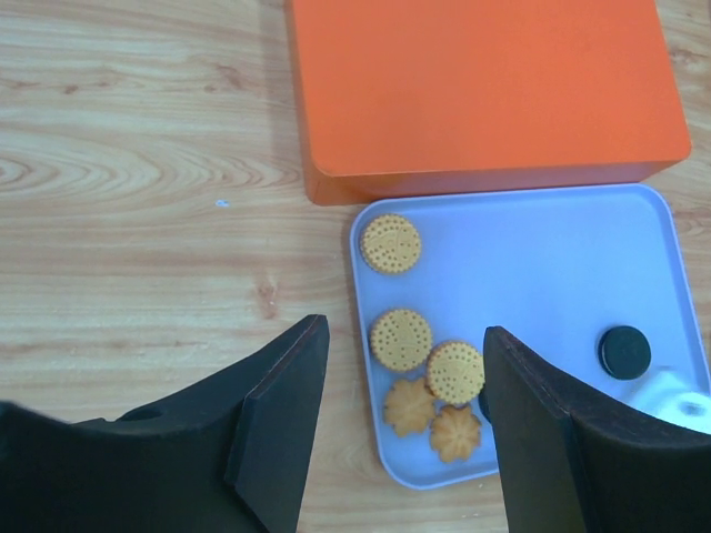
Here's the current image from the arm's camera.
tool tip to the tray at (x=549, y=263) along axis: 196 millimeters
remaining fingertip advance to the orange box at (x=468, y=94): 246 millimeters
the orange box at (x=468, y=94) L/R of the fingertips: Right
side shift to align with the tray at (x=549, y=263): 122 millimeters right
